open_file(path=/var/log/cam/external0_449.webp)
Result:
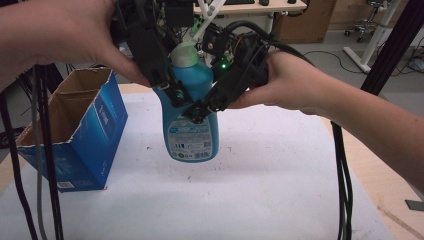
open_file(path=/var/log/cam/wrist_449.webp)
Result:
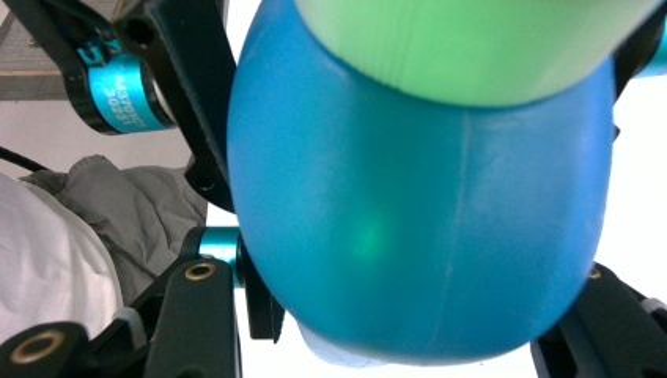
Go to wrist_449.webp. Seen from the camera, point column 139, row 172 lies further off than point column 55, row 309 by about 0.12 m.
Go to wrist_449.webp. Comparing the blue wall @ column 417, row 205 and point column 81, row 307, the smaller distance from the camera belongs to the blue wall @ column 417, row 205.
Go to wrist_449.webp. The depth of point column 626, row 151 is 0.37 m.
